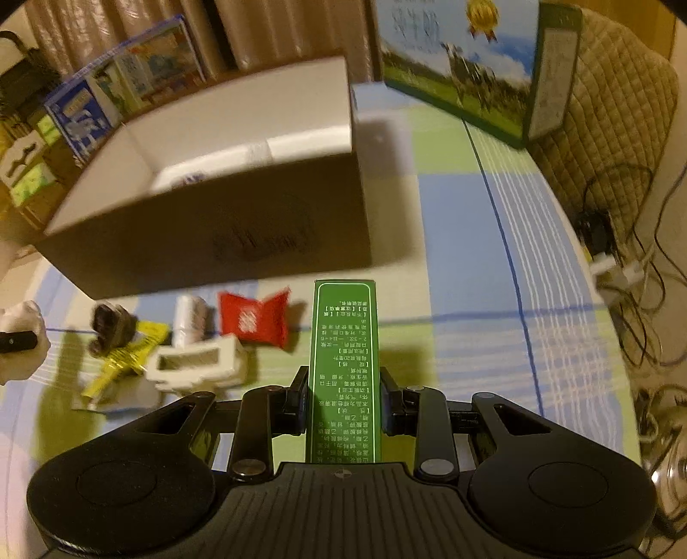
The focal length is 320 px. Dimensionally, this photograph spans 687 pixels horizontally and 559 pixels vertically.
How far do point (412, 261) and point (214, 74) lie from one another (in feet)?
4.69

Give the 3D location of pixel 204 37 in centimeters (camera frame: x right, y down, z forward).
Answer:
(-59.9, -112.0, 94.2)

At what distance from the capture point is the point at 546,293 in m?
0.23

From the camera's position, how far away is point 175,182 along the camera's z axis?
0.40 m

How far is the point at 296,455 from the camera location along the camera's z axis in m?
0.20

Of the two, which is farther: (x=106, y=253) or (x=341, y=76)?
(x=341, y=76)

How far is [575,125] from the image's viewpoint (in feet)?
1.33

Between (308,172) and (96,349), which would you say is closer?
(308,172)

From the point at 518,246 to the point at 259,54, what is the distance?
1.41 m

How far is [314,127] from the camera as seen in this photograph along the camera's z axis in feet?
1.28

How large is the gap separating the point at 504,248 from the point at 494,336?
88 millimetres

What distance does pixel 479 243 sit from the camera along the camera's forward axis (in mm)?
266

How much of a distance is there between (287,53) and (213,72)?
0.34m

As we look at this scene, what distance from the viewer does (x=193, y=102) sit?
337mm

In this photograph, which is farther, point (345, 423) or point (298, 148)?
point (298, 148)

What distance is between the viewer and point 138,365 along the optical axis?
0.22 m

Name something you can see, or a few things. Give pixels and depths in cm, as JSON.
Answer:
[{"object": "long green box", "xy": [343, 357], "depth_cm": 12.4}, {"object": "small white bottle", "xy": [191, 318], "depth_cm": 24.7}, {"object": "red sachet", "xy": [253, 320], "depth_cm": 23.7}, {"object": "brown box", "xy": [214, 240], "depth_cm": 23.2}, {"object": "yellow wrapper", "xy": [124, 361], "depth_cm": 22.1}]

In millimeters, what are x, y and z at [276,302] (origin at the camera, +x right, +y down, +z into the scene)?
(-51, 4, 240)
